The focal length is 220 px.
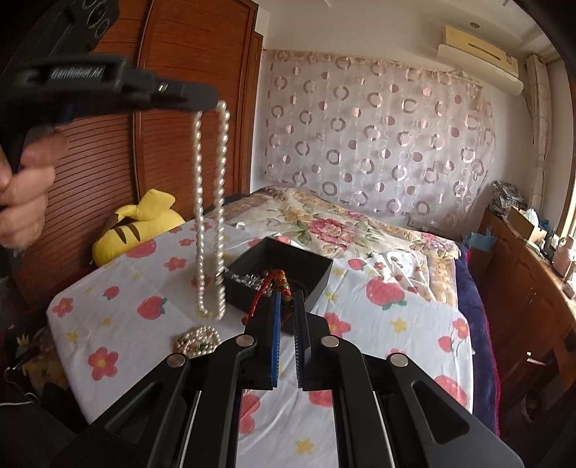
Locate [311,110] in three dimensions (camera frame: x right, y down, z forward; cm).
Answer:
(23.2, -127.4, 185.4)

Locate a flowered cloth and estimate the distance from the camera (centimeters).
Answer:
(378, 324), 30.7 centimeters

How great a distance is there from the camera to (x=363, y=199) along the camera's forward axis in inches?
79.82

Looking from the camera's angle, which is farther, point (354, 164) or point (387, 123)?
point (354, 164)

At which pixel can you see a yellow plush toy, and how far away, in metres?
[140,225], 0.663 metres

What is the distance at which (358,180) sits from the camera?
1.973 meters

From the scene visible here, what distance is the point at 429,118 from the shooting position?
1.401m

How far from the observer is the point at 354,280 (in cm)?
39.6

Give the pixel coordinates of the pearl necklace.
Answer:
(221, 217)

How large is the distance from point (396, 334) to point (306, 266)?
0.185 metres

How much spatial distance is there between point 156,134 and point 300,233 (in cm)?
83.5

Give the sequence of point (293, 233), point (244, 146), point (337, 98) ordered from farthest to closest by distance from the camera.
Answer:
point (337, 98) → point (244, 146) → point (293, 233)

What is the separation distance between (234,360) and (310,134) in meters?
2.208

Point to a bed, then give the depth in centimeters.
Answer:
(324,223), 122.6 centimeters

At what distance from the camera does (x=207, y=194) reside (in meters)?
1.205

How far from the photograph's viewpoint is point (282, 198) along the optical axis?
1374 mm

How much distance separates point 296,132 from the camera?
6.636ft

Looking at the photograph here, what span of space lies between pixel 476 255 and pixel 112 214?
2.178 metres

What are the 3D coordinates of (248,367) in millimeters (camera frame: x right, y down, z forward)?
(-14, 44, 69)

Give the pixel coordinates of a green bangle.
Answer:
(196, 342)

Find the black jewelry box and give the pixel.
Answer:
(307, 268)

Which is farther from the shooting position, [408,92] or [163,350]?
[408,92]

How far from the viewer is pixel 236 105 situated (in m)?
1.138
